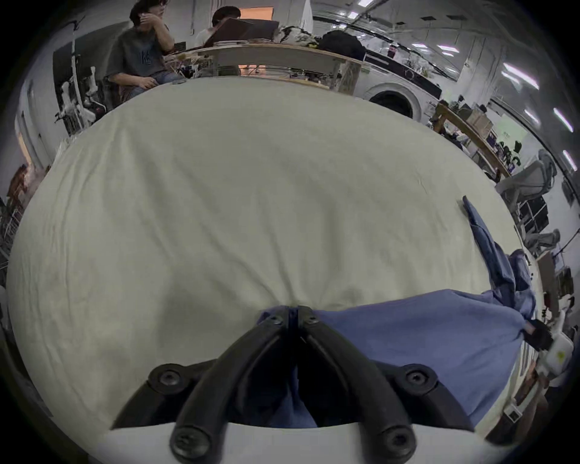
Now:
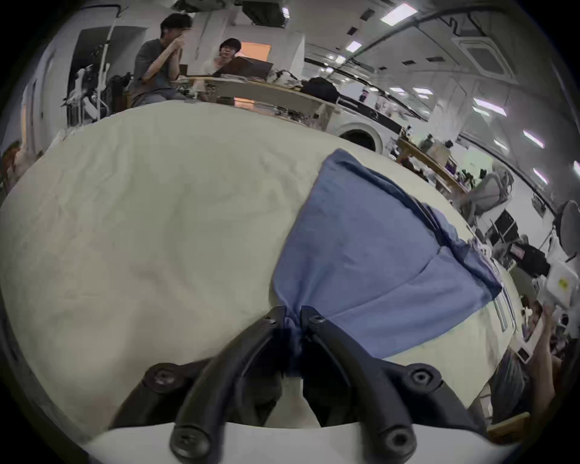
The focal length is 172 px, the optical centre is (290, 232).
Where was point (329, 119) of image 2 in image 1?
[356, 79]
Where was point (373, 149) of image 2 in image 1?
[410, 115]
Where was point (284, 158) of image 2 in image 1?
[311, 180]
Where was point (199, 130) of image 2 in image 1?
[166, 137]
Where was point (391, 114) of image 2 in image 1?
[427, 73]
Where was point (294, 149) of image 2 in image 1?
[325, 148]
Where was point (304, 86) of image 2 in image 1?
[319, 42]
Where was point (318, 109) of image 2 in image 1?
[341, 68]
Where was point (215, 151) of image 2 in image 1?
[176, 198]
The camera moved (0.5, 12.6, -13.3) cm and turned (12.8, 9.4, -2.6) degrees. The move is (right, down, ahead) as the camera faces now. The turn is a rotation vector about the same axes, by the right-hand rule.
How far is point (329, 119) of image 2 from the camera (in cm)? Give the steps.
Same point in image 1: (356, 79)
Lens distortion: too large to triangulate
Depth ≈ 106.1 cm
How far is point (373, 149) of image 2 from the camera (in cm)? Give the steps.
Same point in image 1: (410, 115)
Lens distortion: too large to triangulate
Depth ≈ 119.9 cm
